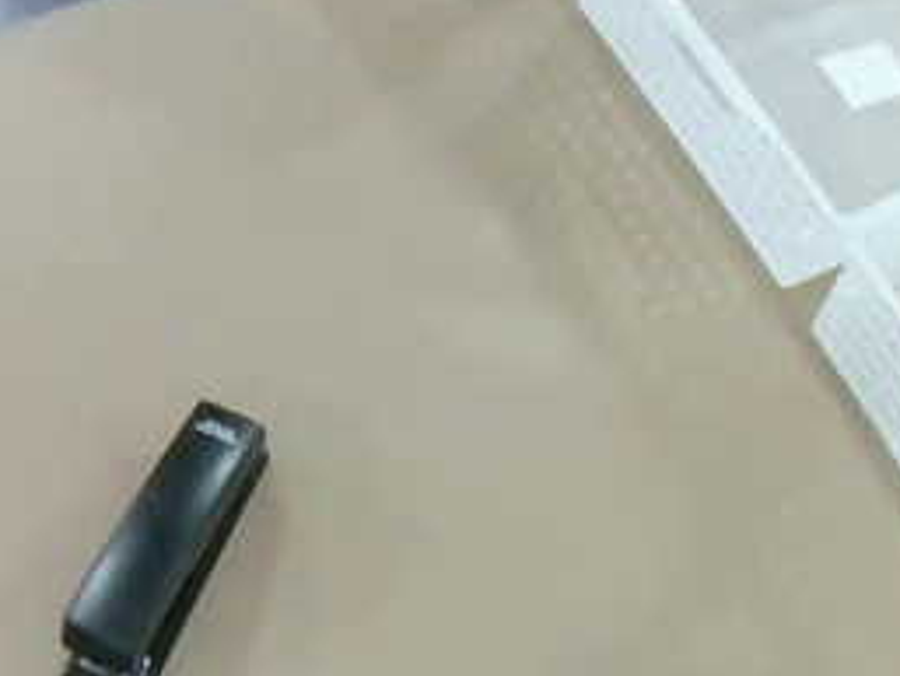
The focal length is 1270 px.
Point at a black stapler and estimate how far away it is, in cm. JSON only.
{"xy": [138, 597], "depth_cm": 42.2}
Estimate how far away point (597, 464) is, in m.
0.533
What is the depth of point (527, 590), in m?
0.506
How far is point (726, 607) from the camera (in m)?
0.516
